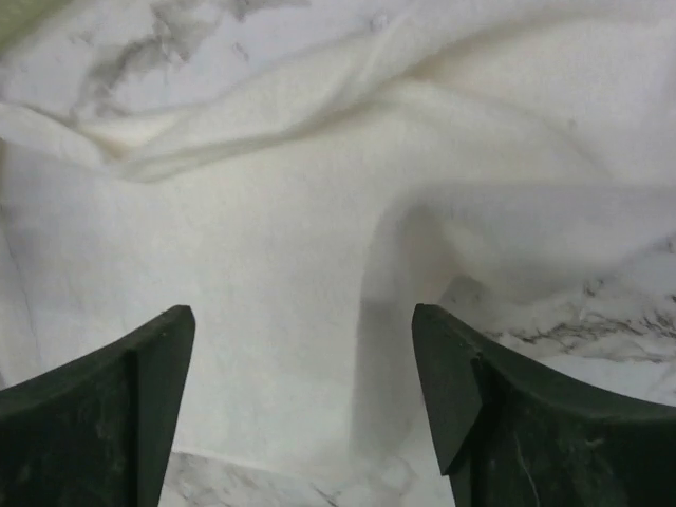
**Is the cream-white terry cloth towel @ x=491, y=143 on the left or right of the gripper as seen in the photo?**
My answer: right.

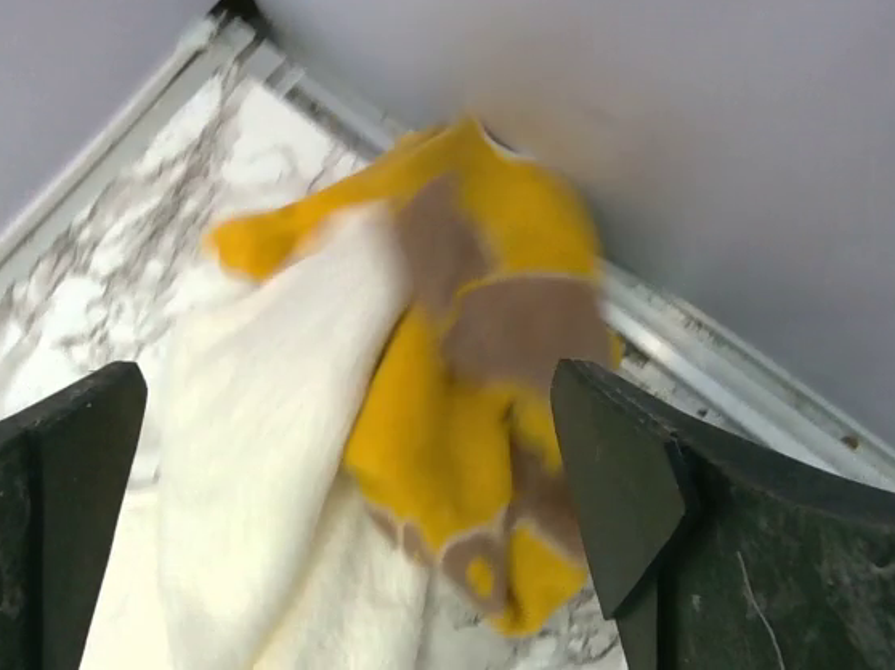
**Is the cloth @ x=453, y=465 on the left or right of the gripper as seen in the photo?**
My answer: right.

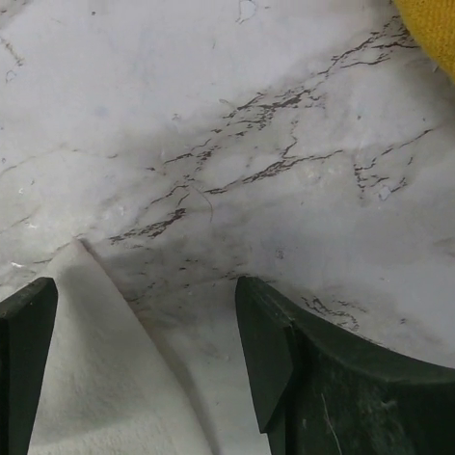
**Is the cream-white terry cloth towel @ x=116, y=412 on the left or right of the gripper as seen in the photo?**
My answer: left.

